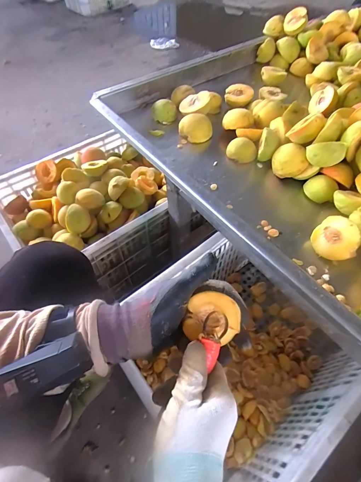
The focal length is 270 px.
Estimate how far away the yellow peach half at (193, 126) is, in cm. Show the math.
Edge pixels: (178, 128), (212, 128)
Actual size: about 7.2 cm
Apparent size = 212 - 178 = 34 px
Distance from the camera = focal length * actual size / apparent size = 270 * 7.2 / 34 = 57.2 cm
